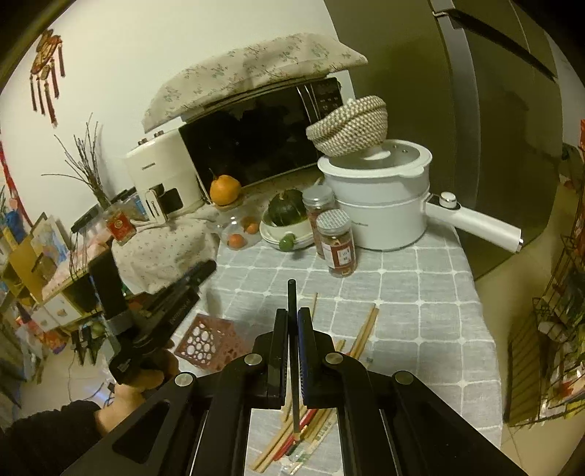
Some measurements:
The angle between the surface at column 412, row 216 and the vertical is 4 degrees.
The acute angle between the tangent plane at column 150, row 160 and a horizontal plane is 86 degrees.
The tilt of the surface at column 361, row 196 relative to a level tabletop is 87 degrees.
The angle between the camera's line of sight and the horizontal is 34 degrees.
